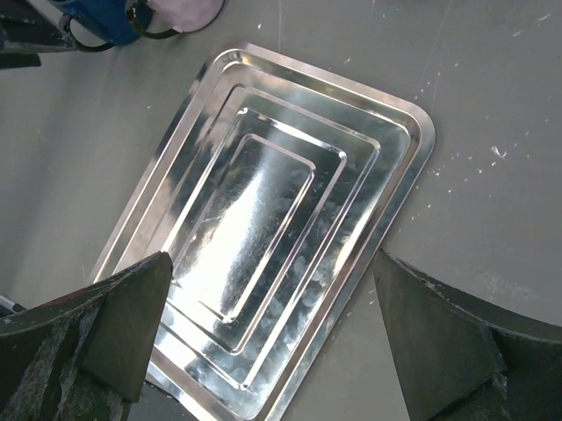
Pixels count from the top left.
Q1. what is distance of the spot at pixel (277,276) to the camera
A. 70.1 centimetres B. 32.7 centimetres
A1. B

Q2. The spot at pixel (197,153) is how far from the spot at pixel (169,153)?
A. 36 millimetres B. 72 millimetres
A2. A

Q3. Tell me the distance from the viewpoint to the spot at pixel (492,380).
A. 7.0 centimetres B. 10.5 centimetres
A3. A

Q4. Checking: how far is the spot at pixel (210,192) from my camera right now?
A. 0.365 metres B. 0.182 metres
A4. A

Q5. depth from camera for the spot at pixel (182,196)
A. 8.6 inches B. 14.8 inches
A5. B

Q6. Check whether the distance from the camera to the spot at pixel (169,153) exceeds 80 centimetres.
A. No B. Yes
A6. A

